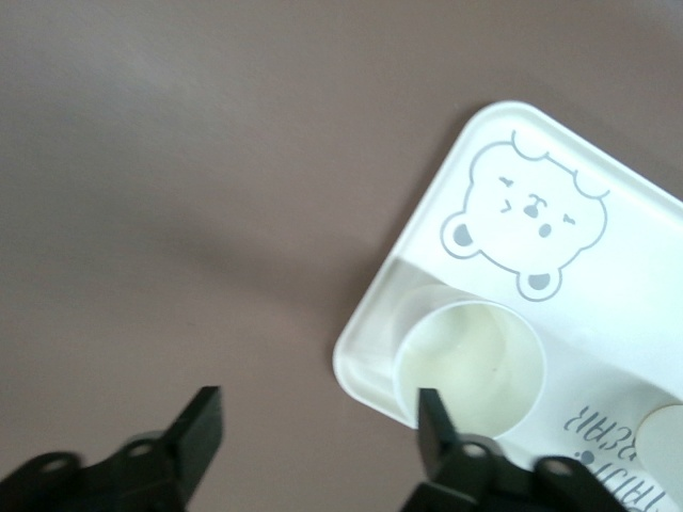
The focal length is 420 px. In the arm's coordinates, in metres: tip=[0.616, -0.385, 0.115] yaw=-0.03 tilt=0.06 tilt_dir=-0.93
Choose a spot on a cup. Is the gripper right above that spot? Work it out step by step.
Cup: pixel (463, 346)
Spot straight below the gripper: (323, 327)
Gap right in the picture ≈ 0.096 m
Gap up in the picture ≈ -0.014 m
Picture right, in the arm's axes = (cos(yaw), sin(yaw)) = (cos(-0.03), sin(-0.03)) = (1.000, -0.030)
Picture up, in the arm's axes = (-sin(yaw), cos(yaw)) = (0.030, 1.000)
Move = gap right · picture right + gap up · picture up = 0.096 · (1.000, -0.030) + (-0.014) · (0.030, 1.000) = (0.096, -0.017) m
New position = tip + move = (0.616, -0.385) + (0.096, -0.017) = (0.712, -0.402) m
Distance to move = √(0.096² + (-0.017)²) = 0.097 m
Lined up (within 0.02 m)? 0.097 ≥ 0.02, so no
